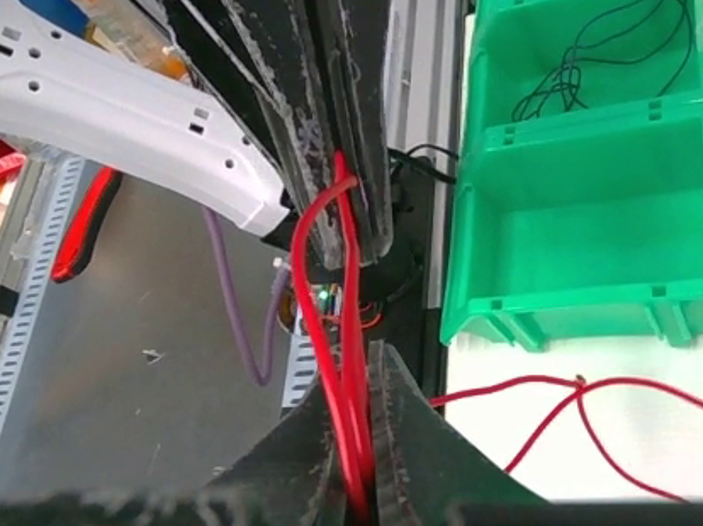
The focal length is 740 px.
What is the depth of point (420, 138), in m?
0.622
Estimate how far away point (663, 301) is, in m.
0.382
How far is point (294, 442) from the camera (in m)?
0.092
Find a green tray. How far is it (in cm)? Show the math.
Position in the image: (593, 221)
Endpoints: (576, 113), (589, 335)
Span in the image = √((589 − 576)² + (335 − 113)²) = 222 px
True span ≈ 13.6 cm
Depth = focal length × true span ÷ span in the image = 740 × 13.6 ÷ 222 = 45.3 cm
